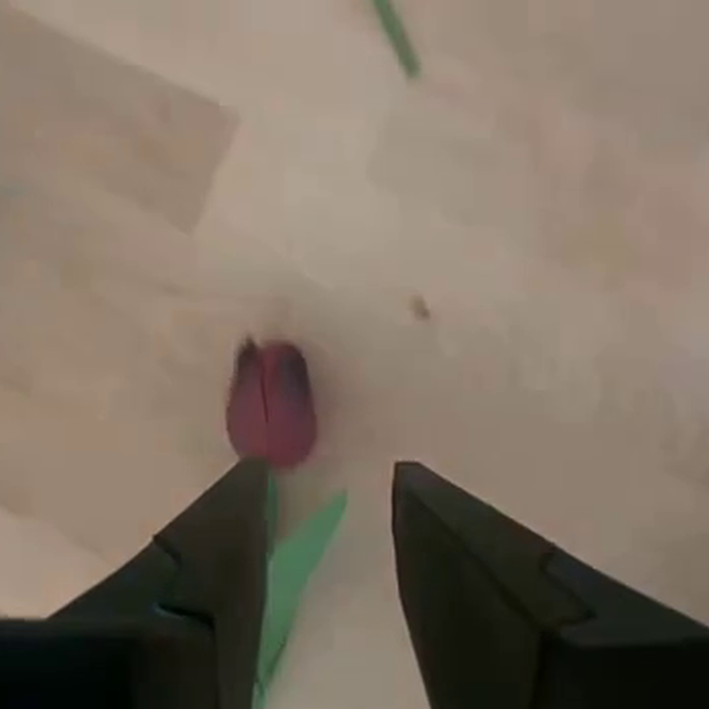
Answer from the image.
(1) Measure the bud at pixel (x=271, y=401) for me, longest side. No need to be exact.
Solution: close to 2 inches
